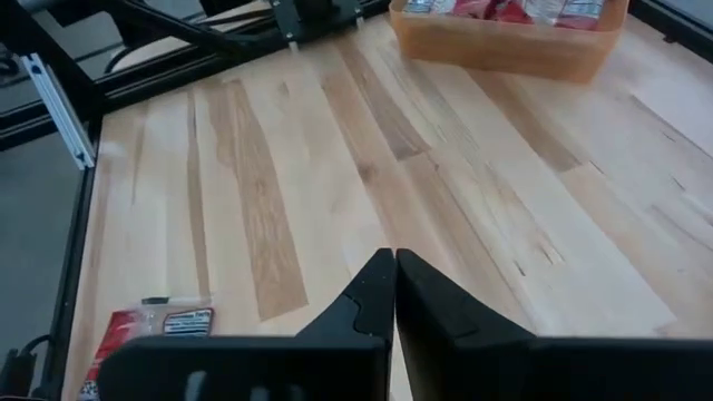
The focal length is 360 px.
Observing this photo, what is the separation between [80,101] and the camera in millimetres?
568

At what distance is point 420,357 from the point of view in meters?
0.077

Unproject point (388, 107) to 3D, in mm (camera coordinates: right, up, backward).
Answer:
(37, 127, -480)

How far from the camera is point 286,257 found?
36.2 centimetres

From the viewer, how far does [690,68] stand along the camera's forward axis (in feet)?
1.366

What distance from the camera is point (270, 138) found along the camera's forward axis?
1.610 feet

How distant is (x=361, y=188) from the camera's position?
40.4 cm

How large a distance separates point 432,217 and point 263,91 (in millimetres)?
349

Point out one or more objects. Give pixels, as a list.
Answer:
- near-edge bags (150, 328)

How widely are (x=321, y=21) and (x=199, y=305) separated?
472mm

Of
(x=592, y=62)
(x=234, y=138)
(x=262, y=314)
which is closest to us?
(x=262, y=314)

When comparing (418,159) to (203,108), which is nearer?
(418,159)

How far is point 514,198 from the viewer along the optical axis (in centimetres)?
36.3

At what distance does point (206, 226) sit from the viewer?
418 millimetres

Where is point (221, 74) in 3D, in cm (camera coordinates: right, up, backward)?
(-23.3, 21.6, -60.4)

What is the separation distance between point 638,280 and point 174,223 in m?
0.478

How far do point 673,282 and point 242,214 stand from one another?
0.415m

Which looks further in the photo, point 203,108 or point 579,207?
point 203,108
